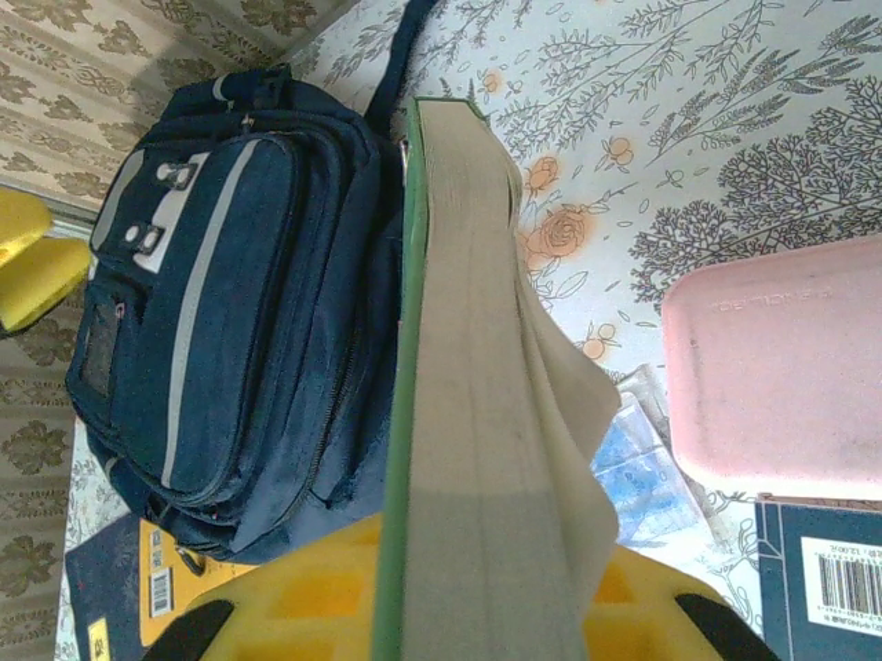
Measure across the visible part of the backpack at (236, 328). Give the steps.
True size ≈ 36.4 cm
Edges: (212, 557), (263, 71)
Apparent size = √((263 − 212)² + (557 − 71)²) = 489 px
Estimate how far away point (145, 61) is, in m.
0.537
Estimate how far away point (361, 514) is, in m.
0.270
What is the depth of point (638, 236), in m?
0.268
